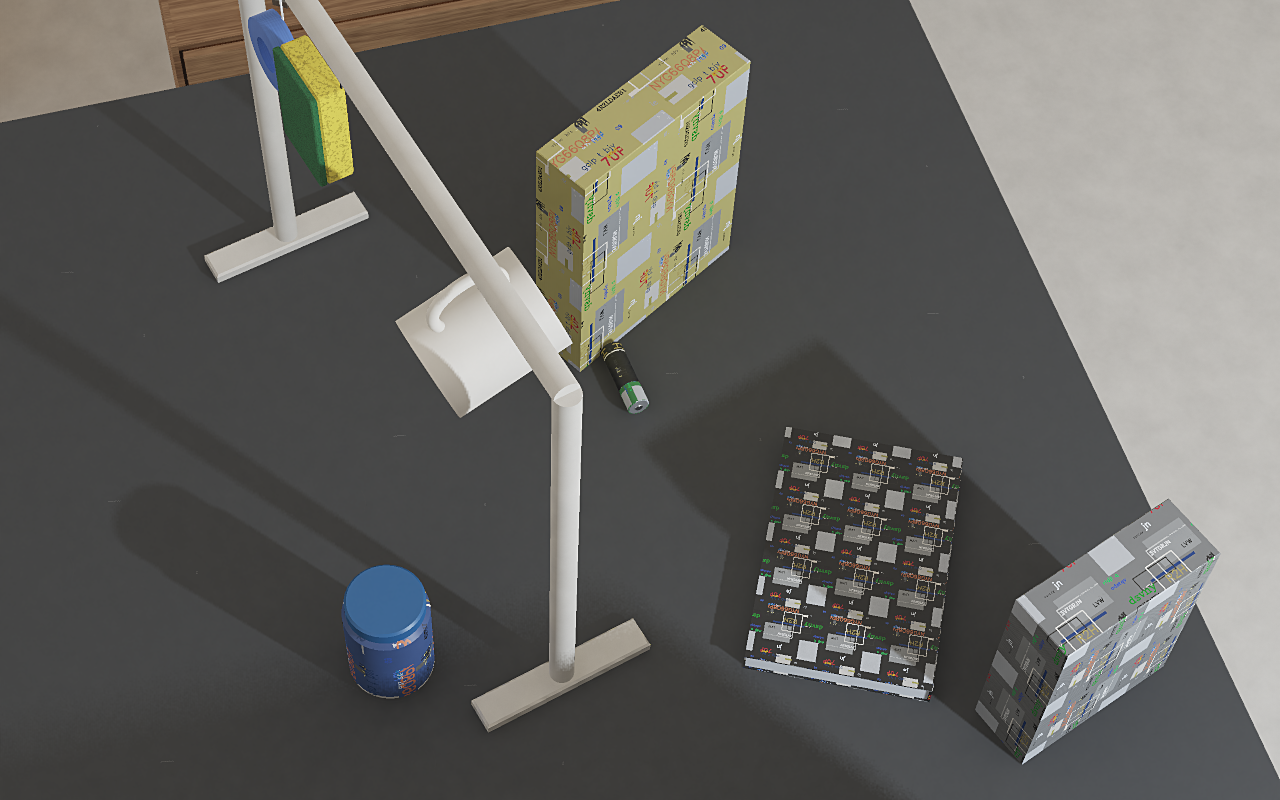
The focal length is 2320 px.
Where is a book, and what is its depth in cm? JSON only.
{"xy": [855, 565], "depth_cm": 205.4}
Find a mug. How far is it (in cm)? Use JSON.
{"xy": [476, 337], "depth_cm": 173.4}
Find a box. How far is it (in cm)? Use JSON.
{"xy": [640, 192], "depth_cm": 203.0}
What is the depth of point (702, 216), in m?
2.164
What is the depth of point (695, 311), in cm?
222.1
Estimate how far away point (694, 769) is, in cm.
196.6
